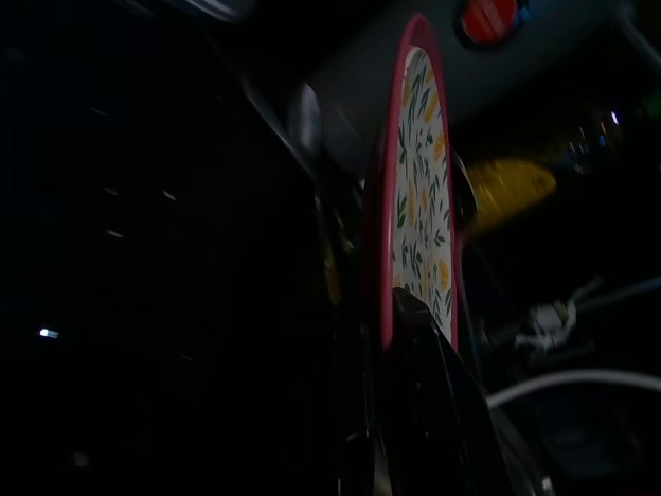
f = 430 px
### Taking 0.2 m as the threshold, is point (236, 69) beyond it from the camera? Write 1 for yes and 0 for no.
1

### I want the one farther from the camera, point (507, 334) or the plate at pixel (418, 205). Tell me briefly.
It would be point (507, 334).

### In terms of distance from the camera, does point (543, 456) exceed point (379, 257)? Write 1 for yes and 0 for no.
1

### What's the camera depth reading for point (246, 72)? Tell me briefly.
It's 0.342 m away.

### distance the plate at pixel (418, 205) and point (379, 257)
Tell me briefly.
Best guess: 0.099 m.

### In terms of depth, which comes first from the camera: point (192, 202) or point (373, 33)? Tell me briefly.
Point (192, 202) sits closer.

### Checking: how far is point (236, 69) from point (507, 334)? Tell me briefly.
0.426 m

